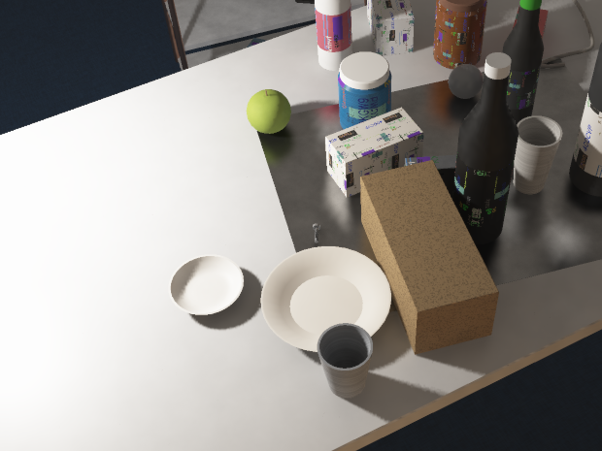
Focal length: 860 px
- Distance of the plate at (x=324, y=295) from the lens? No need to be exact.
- 1.2 metres.
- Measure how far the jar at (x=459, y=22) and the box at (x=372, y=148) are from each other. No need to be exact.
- Around 0.3 metres, point to point.
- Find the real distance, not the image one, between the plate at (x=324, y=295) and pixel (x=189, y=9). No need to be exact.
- About 1.6 metres apart.
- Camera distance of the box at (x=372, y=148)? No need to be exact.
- Depth: 1.3 metres.
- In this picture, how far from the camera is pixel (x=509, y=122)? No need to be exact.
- The camera is 1.1 metres from pixel (x=509, y=122).
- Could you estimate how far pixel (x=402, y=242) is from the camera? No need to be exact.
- 1.1 metres.
